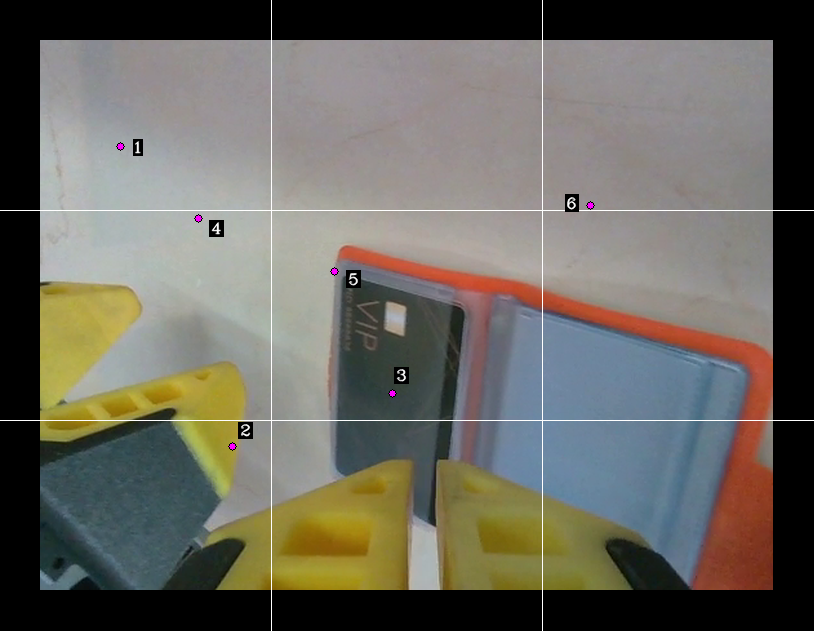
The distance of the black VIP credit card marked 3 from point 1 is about 22.0 centimetres.
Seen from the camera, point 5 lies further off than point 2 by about 4.0 centimetres.
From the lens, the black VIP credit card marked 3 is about 18.8 centimetres away.
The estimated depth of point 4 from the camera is 25.3 centimetres.
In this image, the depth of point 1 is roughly 28.3 centimetres.
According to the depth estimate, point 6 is 14.0 centimetres from the camera.
